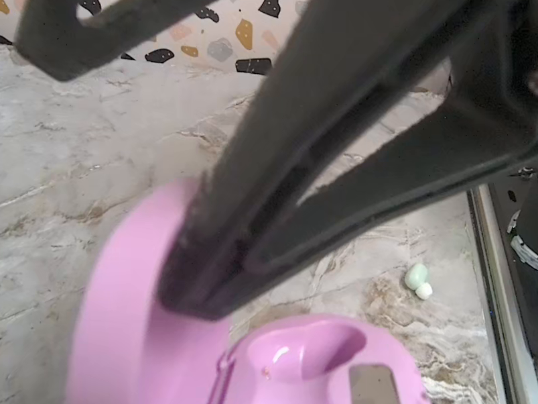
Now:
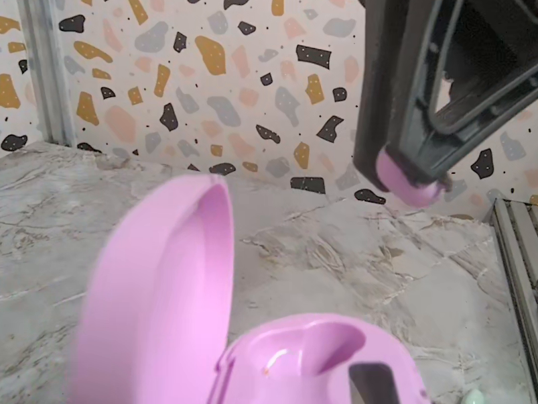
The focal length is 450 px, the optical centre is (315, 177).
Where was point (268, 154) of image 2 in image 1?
[207, 35]
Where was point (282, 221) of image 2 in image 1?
[224, 108]
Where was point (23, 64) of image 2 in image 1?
out of view
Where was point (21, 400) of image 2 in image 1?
out of view
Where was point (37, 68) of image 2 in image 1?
out of view
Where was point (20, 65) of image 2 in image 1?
out of view
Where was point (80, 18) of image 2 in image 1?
out of view
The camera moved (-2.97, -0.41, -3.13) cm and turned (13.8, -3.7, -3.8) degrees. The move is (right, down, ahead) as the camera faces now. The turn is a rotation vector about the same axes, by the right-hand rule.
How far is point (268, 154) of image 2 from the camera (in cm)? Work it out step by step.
Same point in image 1: (207, 35)
Lens distortion: small, but non-square pixels can throw off triangulation
Depth by eye ≈ 72.8 cm
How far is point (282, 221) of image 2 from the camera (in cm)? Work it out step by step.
Same point in image 1: (224, 108)
Lens distortion: small
With the camera's turn undone = (224, 108) rotated by (-13.8, 3.7, 3.8) degrees = (256, 212)
Shift in x = 256 − 282 = -26 px
Pixels from centre = 256 − 315 = -59 px
Depth = (focal length × move right − pixels from centre × move ahead) ÷ shift = (450 × (-2.97) − (-59) × (-3.13)) ÷ (-26) = (-1336.5 − 184.67) ÷ (-26) = -1521.17 ÷ (-26) = 58.5 cm
